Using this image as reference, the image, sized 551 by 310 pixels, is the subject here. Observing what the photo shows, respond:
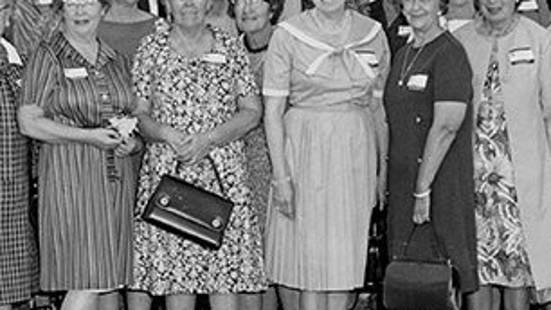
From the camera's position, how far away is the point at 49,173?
5258 mm

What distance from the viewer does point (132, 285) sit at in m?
5.43

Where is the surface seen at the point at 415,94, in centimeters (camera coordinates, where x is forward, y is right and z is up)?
(525, 54, 23)

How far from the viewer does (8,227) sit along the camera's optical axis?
5340 mm

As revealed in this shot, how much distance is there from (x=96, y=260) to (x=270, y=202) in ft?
2.51

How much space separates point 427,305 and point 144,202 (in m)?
1.18

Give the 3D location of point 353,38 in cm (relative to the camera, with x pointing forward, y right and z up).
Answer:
(541, 31, 47)

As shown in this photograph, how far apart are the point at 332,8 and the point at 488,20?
0.63 m

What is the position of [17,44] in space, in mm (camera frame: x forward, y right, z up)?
(5845, -1127, 482)

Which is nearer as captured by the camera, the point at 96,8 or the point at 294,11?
the point at 96,8

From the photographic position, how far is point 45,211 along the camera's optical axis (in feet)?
17.3

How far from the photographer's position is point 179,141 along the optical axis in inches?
209

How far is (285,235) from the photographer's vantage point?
17.9 feet

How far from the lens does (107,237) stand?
5.29m

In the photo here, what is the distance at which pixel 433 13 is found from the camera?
17.3 feet

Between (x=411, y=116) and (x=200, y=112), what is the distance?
2.72 ft

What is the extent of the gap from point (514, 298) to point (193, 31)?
170 cm

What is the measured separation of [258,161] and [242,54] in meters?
0.48

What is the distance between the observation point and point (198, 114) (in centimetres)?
535
